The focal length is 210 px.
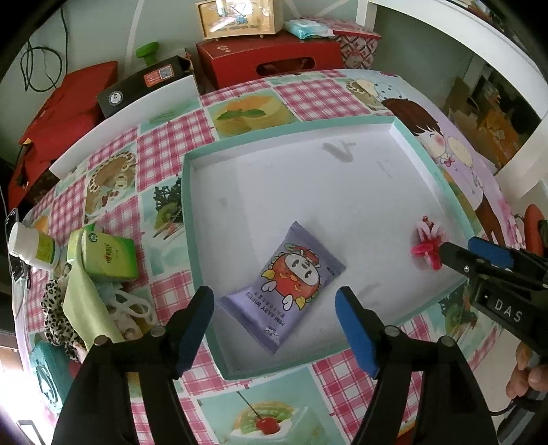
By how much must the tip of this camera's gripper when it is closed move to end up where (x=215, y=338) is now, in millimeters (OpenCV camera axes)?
(-47, 50, 24)

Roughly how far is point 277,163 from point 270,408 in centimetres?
25.7

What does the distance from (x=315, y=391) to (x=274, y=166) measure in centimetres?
23.8

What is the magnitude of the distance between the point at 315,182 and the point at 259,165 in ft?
0.224

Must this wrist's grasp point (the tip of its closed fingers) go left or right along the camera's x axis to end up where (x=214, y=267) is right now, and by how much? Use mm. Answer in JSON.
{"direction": "left", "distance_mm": 55}

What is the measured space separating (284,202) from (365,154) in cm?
13.0

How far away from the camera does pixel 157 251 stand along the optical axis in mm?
205

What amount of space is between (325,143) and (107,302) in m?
0.303

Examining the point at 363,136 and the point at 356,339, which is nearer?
the point at 356,339

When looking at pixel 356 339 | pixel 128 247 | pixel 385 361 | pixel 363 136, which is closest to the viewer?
pixel 385 361

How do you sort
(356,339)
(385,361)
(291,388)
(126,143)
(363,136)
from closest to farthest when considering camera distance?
(385,361) → (356,339) → (291,388) → (363,136) → (126,143)

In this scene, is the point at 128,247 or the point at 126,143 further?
the point at 126,143

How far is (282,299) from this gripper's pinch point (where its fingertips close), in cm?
3.6

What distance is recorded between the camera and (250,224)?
8.16 inches

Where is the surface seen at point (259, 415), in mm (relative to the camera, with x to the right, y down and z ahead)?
(-12, 165, 141)

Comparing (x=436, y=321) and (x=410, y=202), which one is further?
(x=410, y=202)

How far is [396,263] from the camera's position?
18.5 cm

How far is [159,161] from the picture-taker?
0.253 metres

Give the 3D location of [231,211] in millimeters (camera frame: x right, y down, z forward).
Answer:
(-44, -25, 213)

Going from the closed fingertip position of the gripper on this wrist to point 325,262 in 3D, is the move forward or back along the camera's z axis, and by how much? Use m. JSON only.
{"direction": "forward", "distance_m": 0.048}

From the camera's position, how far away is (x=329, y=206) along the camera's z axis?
0.211 m

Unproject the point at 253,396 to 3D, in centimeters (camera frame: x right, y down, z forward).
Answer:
(-1.8, 14.5, 14.9)

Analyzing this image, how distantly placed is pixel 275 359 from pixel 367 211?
17.2cm

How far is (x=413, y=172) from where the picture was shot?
22.6 cm

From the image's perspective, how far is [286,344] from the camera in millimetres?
164

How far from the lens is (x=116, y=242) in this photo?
0.580 feet

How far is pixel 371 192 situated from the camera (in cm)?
21.6
